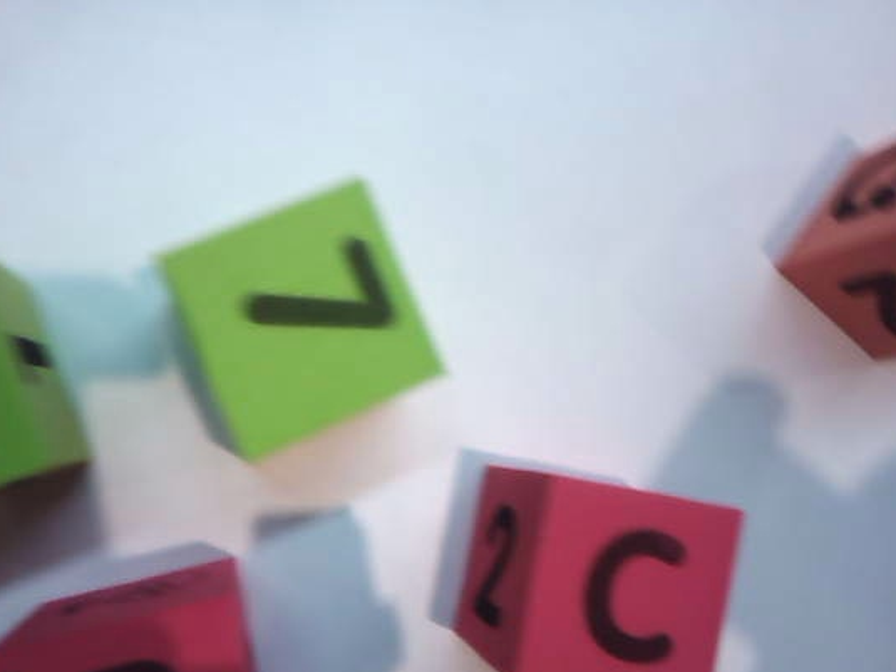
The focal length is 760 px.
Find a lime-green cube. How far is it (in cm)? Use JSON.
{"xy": [302, 319], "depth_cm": 16.6}
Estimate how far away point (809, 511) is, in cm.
24.8
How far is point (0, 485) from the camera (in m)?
0.157
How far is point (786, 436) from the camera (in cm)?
24.7
